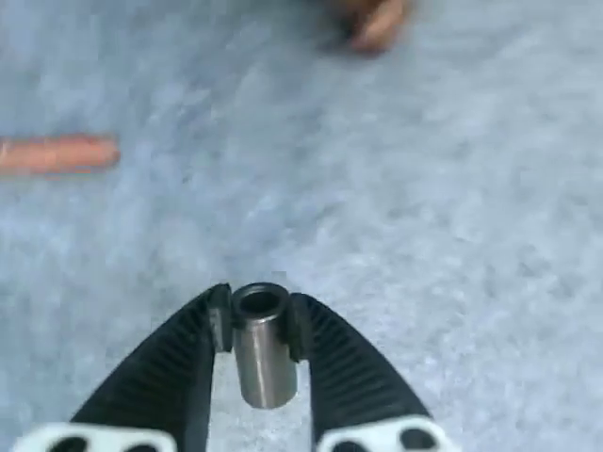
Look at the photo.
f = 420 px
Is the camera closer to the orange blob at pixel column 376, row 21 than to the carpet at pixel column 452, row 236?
Yep.
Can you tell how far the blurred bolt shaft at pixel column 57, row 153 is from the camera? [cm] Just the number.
12.9
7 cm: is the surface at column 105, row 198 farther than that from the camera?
Yep.
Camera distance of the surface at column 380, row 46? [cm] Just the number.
12.5
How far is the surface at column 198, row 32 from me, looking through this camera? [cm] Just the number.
12.3
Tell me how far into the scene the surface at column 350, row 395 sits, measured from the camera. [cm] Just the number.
8.8
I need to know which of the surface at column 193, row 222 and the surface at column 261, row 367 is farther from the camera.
surface at column 193, row 222
